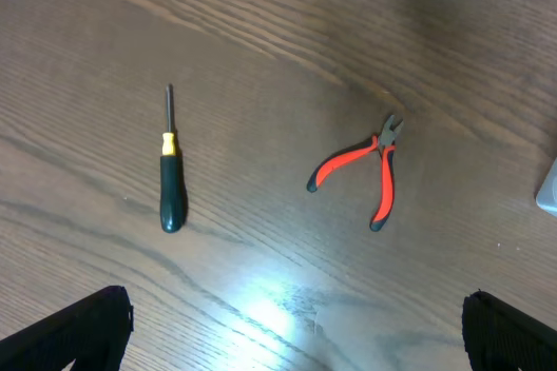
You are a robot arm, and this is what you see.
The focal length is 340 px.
Query: If you extend the line from the pliers located at (381, 143) through the screwdriver located at (172, 211) beyond the screwdriver located at (172, 211), does it keep heading right or left horizontally?
Result: left
Query: Which way, leftward or rightward in the camera's view, must the screwdriver located at (172, 211) be slid to knock into the pliers located at (381, 143)?
Result: rightward
